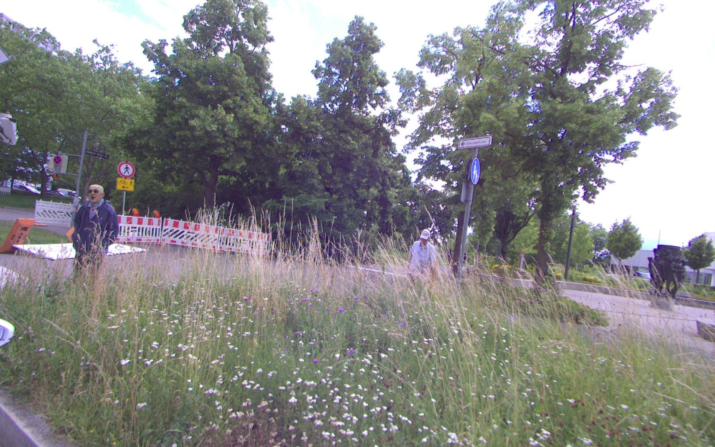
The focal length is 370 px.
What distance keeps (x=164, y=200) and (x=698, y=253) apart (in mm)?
40264

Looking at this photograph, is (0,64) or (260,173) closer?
(0,64)

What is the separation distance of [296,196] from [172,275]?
29.2 feet

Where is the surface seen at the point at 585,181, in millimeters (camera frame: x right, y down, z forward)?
(7528, -1668, 12188)

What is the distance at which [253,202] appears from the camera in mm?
19056

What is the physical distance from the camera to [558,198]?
11.0 m

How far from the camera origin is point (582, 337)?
5.78 meters

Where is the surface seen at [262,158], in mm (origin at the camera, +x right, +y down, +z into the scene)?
(-4354, -3285, 16603)

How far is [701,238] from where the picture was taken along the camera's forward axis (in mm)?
31081

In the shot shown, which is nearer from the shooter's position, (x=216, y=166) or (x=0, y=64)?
(x=0, y=64)

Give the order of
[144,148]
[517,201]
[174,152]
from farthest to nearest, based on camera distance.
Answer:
[174,152]
[144,148]
[517,201]

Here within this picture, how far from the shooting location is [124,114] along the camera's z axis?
57.1 ft

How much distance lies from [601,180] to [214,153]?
1415 cm

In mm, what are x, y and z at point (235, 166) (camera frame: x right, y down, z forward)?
(-4998, -2628, 14923)

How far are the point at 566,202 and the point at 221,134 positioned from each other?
1247cm

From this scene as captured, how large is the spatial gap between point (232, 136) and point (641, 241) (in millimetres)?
33152

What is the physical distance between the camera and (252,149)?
1756 cm

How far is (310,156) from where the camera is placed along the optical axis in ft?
54.4

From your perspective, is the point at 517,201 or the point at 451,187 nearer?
the point at 517,201

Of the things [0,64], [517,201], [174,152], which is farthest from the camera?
[174,152]

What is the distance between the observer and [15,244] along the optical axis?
834 cm

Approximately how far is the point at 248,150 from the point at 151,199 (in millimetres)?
5739

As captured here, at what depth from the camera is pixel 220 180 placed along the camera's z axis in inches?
740
